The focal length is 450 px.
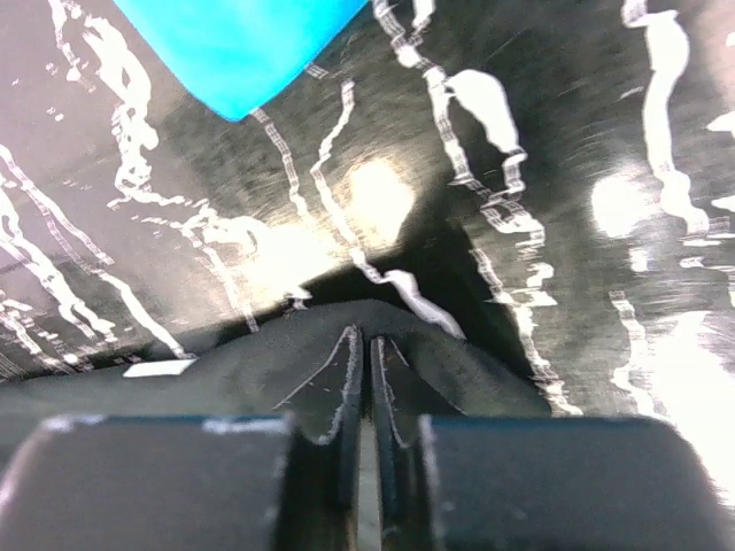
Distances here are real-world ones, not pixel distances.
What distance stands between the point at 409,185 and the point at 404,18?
49 mm

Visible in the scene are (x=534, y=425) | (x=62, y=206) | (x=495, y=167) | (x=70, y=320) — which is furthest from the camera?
(x=70, y=320)

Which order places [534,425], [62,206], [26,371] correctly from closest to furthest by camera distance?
[534,425], [62,206], [26,371]

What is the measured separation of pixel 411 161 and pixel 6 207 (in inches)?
8.06

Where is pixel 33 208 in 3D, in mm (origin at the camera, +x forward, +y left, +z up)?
(212, 161, 34)

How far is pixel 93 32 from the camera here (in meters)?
0.151

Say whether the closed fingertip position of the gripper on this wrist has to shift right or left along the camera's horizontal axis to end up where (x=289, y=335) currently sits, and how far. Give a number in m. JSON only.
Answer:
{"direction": "left", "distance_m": 0.035}

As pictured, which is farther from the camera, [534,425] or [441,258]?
[441,258]

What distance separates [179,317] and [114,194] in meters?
0.067

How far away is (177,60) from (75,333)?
20.4 cm

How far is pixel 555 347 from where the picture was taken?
0.169 m

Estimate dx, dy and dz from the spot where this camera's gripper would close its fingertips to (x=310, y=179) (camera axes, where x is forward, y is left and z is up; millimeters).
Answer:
(10, 20, 55)

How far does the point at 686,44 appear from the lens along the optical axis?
108mm

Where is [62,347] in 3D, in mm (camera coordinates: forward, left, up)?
(279, 194, -42)

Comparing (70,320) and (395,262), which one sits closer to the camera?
(395,262)

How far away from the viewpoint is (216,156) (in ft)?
0.542

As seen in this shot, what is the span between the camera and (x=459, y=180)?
0.471ft

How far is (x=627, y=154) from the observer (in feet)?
0.410

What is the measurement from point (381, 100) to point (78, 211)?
15.5cm

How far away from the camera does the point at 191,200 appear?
181 millimetres

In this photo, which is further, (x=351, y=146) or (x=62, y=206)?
(x=62, y=206)

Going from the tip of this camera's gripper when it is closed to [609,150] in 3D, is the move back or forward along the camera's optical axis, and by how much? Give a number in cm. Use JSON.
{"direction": "back", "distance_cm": 2.3}

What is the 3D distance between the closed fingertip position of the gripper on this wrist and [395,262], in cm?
3.4

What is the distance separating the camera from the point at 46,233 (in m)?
0.220

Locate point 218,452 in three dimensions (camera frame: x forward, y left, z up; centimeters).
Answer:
(3.2, 1.1, -1.2)

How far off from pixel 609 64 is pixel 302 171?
97 mm

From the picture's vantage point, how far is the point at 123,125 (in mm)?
170
